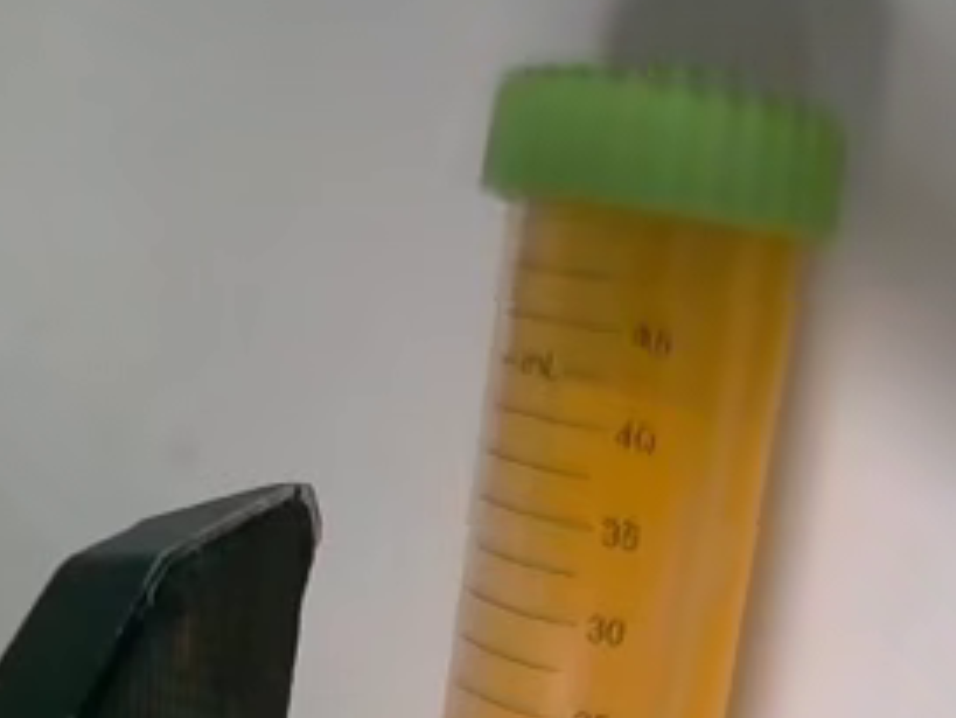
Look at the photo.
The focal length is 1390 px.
Quick check: width of the green cap seen at 684,145? [meters]

Looks like 0.012 m.

Please estimate the real-world length of the green cap seen at 684,145, taking its longest visible dimension. [meters]

Roughly 0.034 m at its longest.

Could you estimate how far the green cap seen at 684,145 is from the camera? [meters]

I'd estimate 0.125 m.

